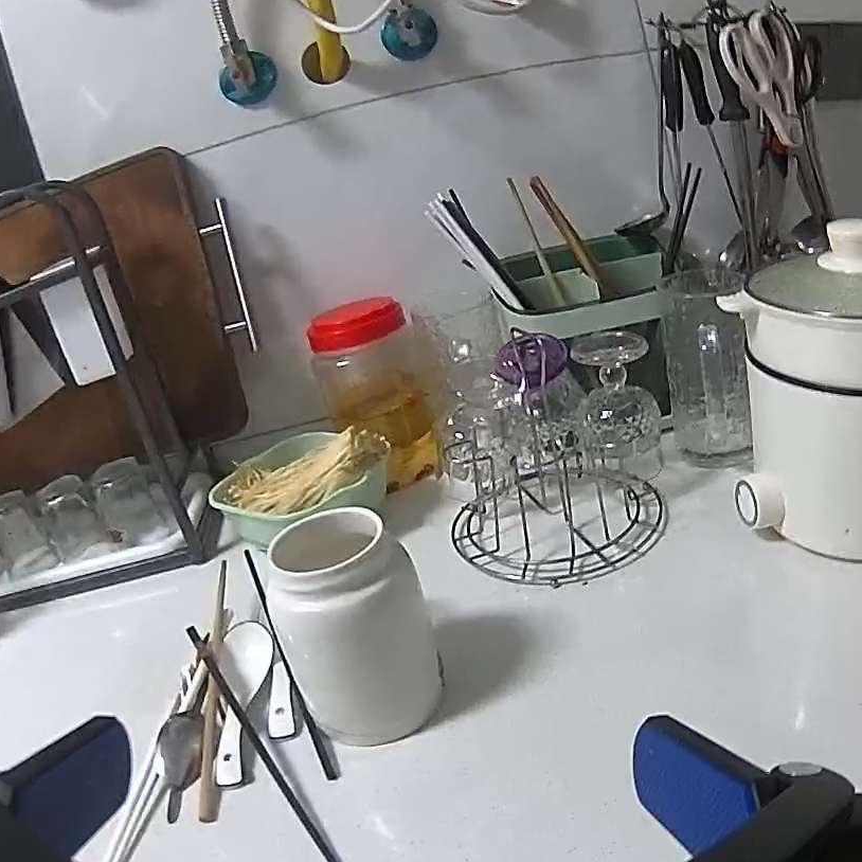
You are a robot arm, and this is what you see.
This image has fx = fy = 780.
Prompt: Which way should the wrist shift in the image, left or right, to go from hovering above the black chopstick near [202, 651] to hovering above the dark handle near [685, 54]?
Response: right

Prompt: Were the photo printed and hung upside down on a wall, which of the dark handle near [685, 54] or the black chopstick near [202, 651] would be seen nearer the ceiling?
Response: the black chopstick

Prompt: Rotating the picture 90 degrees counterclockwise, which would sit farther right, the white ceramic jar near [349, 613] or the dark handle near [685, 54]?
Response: the white ceramic jar

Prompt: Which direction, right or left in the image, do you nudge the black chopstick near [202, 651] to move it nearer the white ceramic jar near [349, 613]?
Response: right

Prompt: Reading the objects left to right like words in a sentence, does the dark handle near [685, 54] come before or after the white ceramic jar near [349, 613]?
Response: after

